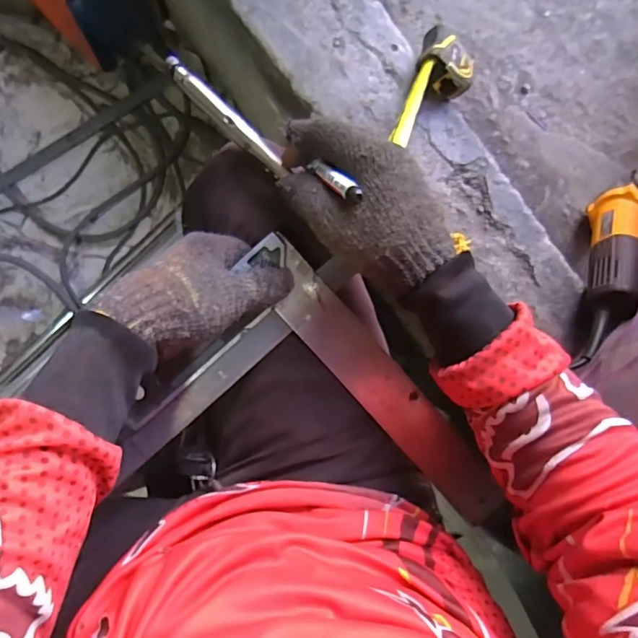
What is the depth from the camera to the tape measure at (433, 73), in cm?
51.8
